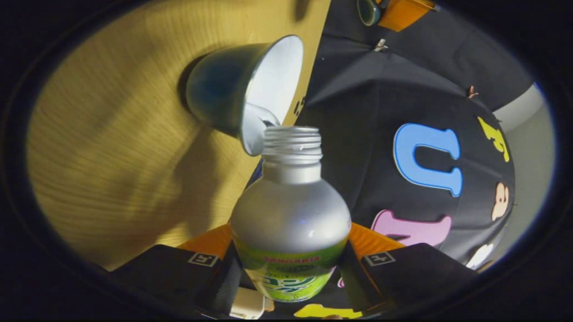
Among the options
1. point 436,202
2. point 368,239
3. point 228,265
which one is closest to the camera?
point 228,265

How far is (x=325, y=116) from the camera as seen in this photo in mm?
534

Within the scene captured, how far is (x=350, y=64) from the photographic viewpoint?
0.464 meters

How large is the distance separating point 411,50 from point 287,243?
68.0cm

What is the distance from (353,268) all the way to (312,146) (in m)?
0.080

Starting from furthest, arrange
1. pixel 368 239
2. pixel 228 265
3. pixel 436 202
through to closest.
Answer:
pixel 436 202, pixel 368 239, pixel 228 265

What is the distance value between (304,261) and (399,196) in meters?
0.492

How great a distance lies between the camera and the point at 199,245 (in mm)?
89

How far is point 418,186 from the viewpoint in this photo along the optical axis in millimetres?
437

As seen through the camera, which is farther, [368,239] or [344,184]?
[344,184]

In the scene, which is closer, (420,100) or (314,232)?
(314,232)

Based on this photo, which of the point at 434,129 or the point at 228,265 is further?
the point at 434,129

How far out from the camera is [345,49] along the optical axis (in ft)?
1.495

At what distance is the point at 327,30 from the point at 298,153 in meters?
0.660

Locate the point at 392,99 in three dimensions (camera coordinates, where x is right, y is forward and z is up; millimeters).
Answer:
(324, 442, 211)

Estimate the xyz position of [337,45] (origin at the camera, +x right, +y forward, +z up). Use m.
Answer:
(0.173, 0.461, 0.443)

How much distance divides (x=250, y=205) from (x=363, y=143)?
498 mm

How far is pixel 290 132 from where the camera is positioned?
85mm

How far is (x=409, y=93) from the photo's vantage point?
0.416 metres

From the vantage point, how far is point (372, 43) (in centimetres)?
41.0

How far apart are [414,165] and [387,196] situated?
145 mm

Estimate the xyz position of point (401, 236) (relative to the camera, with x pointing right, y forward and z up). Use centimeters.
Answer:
(33.1, 38.9, -25.2)

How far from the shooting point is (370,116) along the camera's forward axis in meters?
0.481
